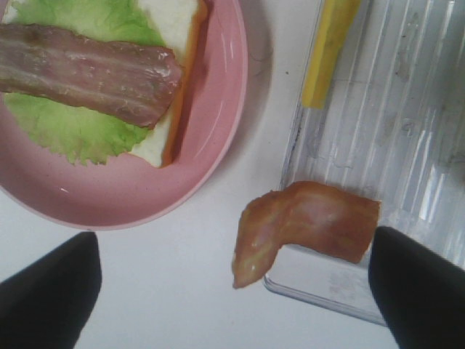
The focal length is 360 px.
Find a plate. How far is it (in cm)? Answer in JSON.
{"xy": [120, 194], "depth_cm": 25.4}
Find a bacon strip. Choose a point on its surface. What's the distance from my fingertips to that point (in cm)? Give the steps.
Where the fingertips would meet: at (233, 255), depth ≈ 12.0 cm
Bacon strip: at (128, 81), depth ≈ 22.2 cm
Forward = object depth - fingertip depth = 22.2 - 12.0 = 10.2 cm
Right of the fingertips ≈ -6.4 cm
Down from the fingertips ≈ -8.0 cm
Straight-line distance = sqrt(forward^2 + right^2 + down^2) = sqrt(10.2^2 + (-6.4)^2 + (-8.0)^2) = 14.5 cm
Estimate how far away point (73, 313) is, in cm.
10.2
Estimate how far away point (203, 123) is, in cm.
23.9
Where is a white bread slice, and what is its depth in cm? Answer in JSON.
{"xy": [176, 18], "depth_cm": 22.1}
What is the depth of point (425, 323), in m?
0.09
